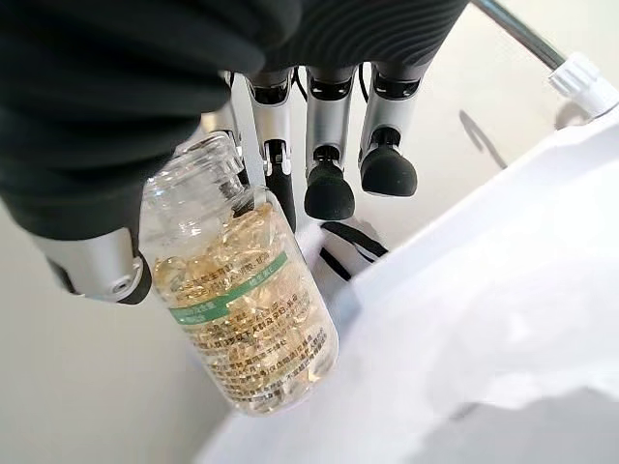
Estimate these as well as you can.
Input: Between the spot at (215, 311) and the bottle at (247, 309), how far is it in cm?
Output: It comes to 0.9 centimetres.
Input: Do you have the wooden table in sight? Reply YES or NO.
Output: NO
